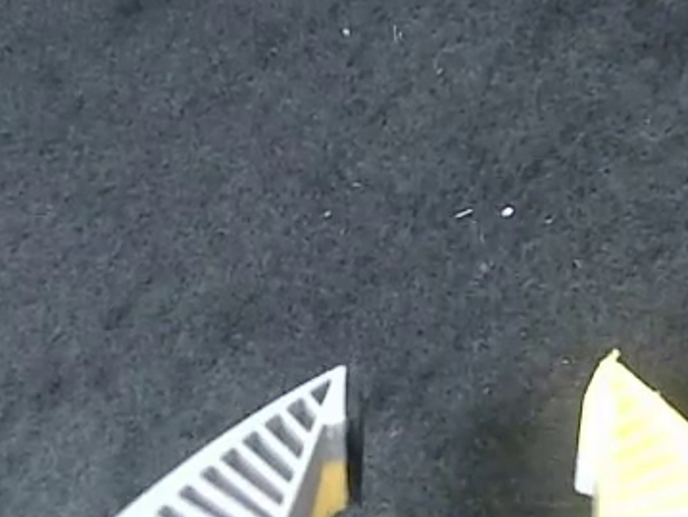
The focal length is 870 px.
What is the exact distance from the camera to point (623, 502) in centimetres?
9.9

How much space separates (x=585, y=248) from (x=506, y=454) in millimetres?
39

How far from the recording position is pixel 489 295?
0.503ft

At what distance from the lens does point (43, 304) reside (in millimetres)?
180

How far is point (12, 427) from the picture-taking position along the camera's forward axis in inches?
6.90

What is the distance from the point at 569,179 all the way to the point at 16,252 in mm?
112

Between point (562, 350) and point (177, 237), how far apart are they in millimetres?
77

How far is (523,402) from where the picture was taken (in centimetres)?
14.7

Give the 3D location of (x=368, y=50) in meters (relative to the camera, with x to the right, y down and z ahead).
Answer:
(0.005, -0.041, 0.171)

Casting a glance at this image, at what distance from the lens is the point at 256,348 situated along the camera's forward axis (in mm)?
163

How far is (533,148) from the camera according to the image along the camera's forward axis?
0.158 meters

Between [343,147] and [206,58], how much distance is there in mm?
35

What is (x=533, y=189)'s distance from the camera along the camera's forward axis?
0.156 meters

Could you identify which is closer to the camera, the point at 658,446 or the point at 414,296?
the point at 658,446

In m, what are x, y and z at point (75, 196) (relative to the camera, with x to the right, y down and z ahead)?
(-0.054, -0.012, 0.182)

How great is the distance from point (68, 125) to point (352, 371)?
0.081 meters

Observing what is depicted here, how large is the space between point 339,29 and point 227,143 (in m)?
0.031

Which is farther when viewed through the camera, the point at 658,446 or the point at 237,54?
the point at 237,54

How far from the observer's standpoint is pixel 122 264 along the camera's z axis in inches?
6.92

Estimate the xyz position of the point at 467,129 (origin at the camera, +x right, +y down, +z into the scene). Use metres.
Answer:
(0.023, -0.024, 0.162)
